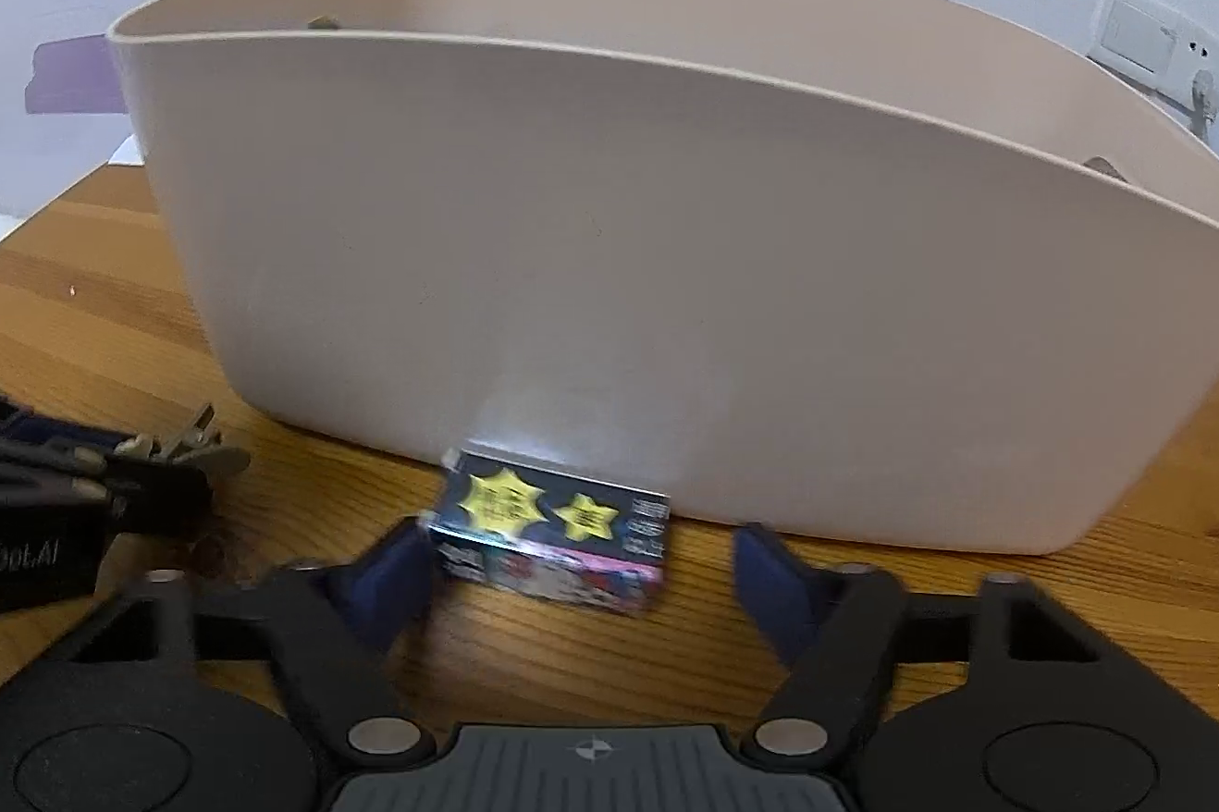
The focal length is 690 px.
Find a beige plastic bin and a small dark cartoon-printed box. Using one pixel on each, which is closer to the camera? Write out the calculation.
Beige plastic bin: pixel (743, 234), depth ≈ 10.7 cm
Small dark cartoon-printed box: pixel (522, 526), depth ≈ 14.4 cm
Depths: 10.7 < 14.4
Closer to the camera: beige plastic bin
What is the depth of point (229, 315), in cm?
15.1
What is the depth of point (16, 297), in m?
0.225
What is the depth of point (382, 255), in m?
0.125
